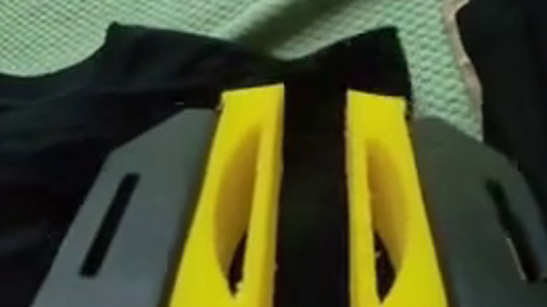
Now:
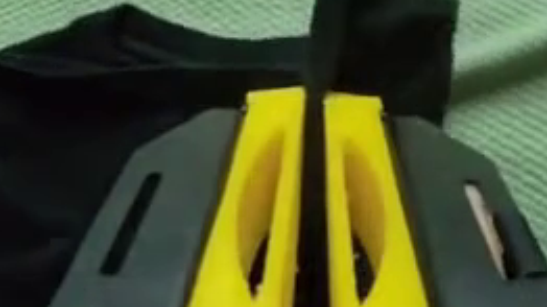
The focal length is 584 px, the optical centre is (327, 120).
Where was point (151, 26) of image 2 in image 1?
out of view
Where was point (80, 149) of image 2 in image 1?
out of view
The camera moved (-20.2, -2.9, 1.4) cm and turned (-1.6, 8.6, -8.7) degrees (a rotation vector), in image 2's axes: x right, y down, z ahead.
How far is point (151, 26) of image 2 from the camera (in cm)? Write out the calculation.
In image 1: out of view, so can't triangulate
Depth ≈ 34.2 cm
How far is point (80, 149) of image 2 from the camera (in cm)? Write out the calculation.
In image 1: out of view, so can't triangulate
Depth ≈ 32.0 cm
